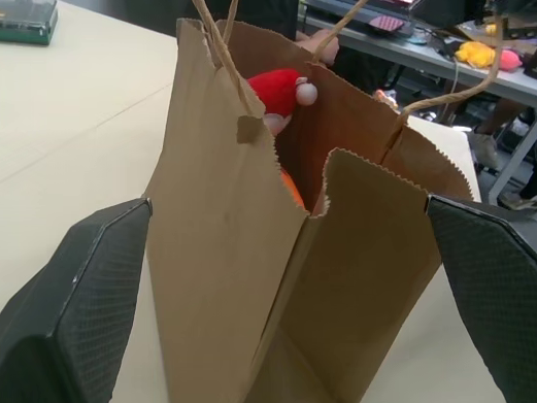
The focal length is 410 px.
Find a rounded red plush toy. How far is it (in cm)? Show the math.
Pixel: (281, 89)
Edges: (261, 73), (293, 109)
Size in pixels = √((293 − 261)² + (109 − 73)²) = 48 px
Physical size ≈ 3.1 cm
Distance from the camera = focal length × physical size / size in pixels = 410 × 3.1 / 48 = 26.5 cm
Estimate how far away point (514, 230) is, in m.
0.071
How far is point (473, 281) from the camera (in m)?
0.081
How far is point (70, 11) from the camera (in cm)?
70.0
